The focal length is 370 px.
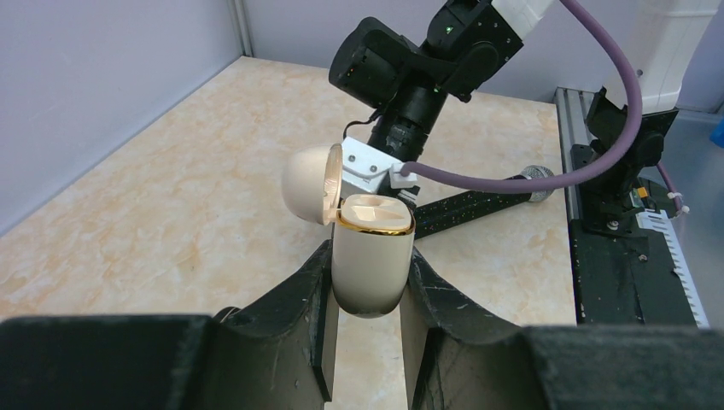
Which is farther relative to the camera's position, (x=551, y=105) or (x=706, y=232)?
(x=551, y=105)

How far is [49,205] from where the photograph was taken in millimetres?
513

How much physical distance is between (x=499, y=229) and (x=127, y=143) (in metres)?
0.612

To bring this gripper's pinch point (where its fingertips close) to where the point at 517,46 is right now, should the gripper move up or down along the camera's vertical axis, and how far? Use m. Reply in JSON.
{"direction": "up", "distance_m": 0.164}

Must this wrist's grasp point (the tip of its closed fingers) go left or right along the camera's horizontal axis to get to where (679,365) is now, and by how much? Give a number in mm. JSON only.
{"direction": "right", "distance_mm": 26}

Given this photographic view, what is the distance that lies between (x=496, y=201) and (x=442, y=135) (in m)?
0.198

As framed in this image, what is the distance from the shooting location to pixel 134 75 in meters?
0.645

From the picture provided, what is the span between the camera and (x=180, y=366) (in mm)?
33

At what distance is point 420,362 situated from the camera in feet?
0.252

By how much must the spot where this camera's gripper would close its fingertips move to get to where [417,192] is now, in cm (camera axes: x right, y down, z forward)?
(4.7, -3.1, 20.8)

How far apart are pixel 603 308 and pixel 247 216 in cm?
44.9

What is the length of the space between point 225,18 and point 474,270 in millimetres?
786

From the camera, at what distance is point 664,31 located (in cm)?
36.4

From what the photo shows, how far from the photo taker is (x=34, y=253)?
0.455m

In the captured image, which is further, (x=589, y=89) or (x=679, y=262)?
(x=589, y=89)

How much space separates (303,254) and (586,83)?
0.682 m

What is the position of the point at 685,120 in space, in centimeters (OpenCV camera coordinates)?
(59.6, -16.0, 68.6)

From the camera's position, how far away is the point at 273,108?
0.707 meters

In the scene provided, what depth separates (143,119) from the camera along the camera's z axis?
2.209 feet

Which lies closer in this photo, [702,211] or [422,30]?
[702,211]

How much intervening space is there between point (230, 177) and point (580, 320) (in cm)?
49.9

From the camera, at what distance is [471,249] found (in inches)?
18.40

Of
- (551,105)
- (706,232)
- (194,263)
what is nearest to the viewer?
(194,263)

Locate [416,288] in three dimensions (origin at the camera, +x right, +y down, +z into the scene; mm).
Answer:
(13, 22, 97)

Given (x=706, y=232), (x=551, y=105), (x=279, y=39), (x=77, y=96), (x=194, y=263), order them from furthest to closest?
1. (x=279, y=39)
2. (x=551, y=105)
3. (x=77, y=96)
4. (x=706, y=232)
5. (x=194, y=263)

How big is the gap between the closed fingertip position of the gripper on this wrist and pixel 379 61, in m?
0.242

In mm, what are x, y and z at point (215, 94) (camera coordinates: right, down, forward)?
(-308, -223, 741)
